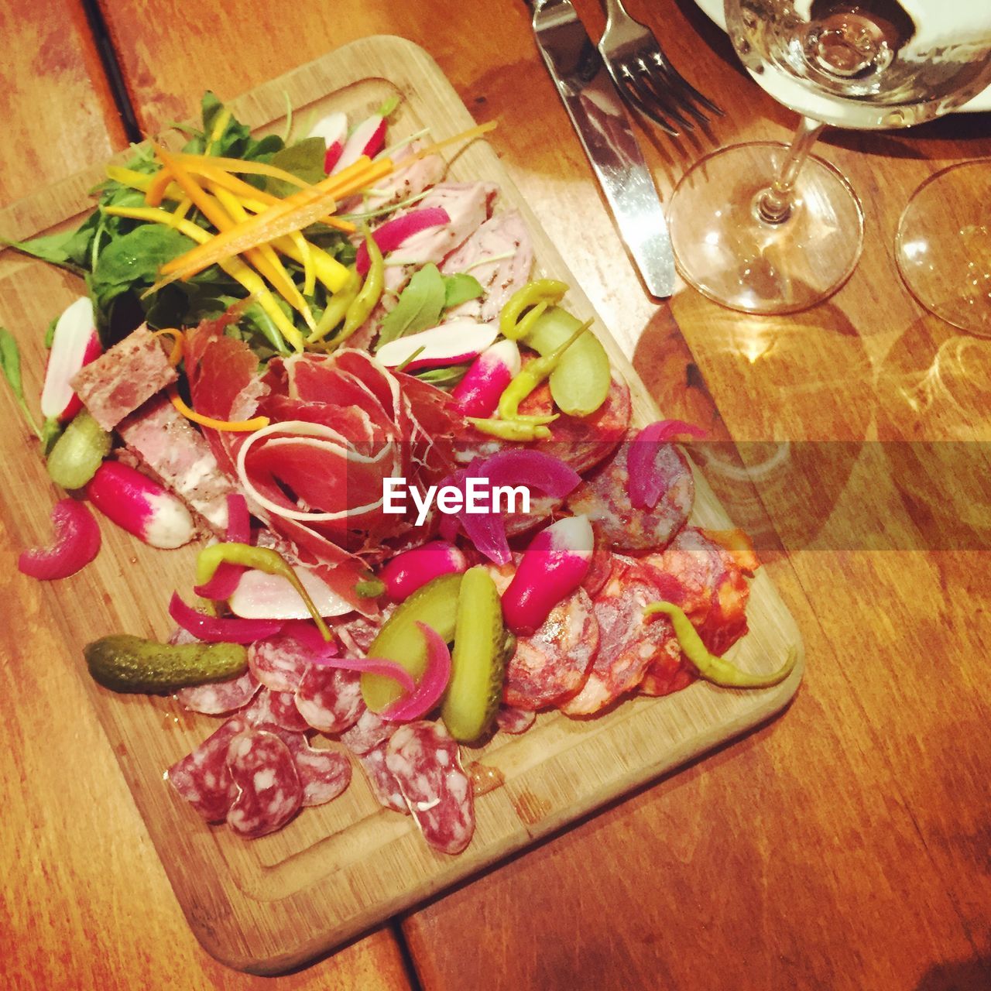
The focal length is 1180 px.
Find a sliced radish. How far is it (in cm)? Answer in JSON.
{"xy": [440, 345], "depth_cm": 38.8}
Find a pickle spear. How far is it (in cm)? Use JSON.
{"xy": [477, 658], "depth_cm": 35.7}
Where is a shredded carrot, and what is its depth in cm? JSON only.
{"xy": [272, 221], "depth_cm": 38.5}
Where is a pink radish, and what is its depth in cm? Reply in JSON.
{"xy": [68, 360], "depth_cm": 39.4}
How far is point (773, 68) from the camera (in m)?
0.34
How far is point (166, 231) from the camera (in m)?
0.39
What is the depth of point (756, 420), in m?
0.41
